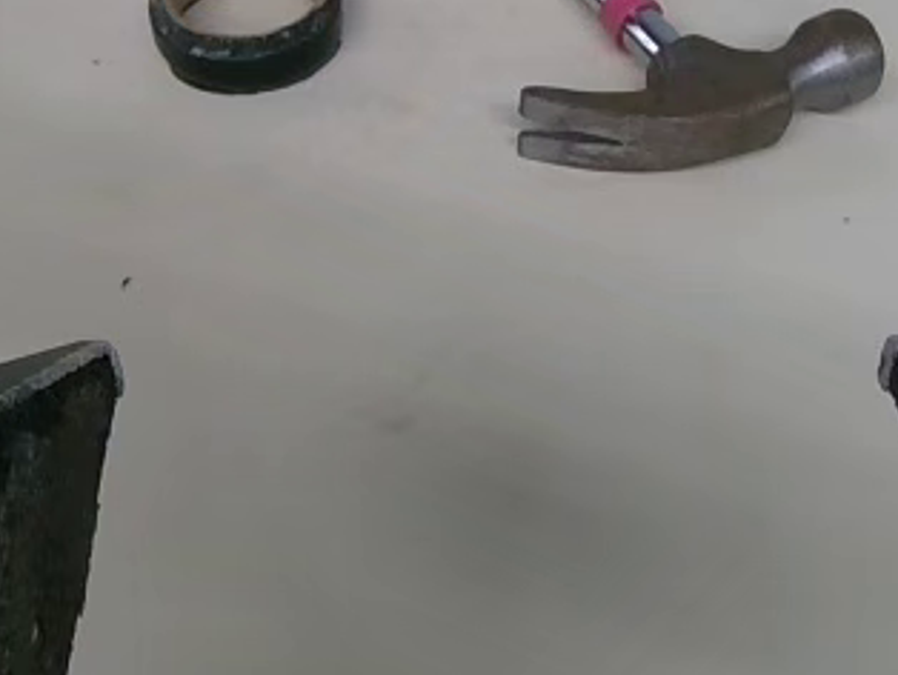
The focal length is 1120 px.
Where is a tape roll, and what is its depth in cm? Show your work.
Pixel: (275, 58)
Opposite edges: (150, 11), (341, 11)
Span in the image = 341 - 150 = 191 px
True span ≈ 4.0 cm
Distance = focal length · true span / span in the image = 1120 · 4.0 / 191 = 23.5 cm
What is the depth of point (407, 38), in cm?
23.8
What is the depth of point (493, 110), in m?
0.225
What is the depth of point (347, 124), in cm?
22.3
